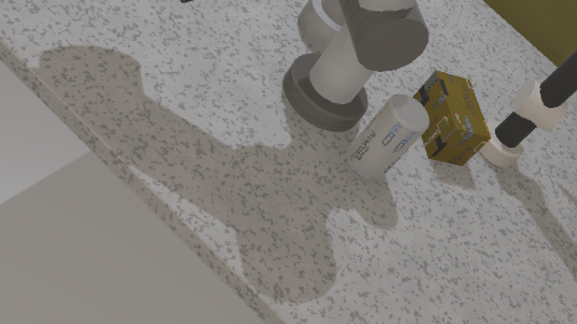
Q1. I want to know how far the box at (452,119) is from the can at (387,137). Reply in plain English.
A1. The distance from the box at (452,119) to the can at (387,137) is 0.17 m.

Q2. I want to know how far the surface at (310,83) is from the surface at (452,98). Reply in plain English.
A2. The distance from the surface at (310,83) to the surface at (452,98) is 0.23 m.

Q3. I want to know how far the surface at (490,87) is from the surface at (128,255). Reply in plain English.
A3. The distance from the surface at (490,87) to the surface at (128,255) is 0.83 m.

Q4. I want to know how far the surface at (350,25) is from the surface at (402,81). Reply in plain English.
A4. The distance from the surface at (350,25) to the surface at (402,81) is 0.29 m.

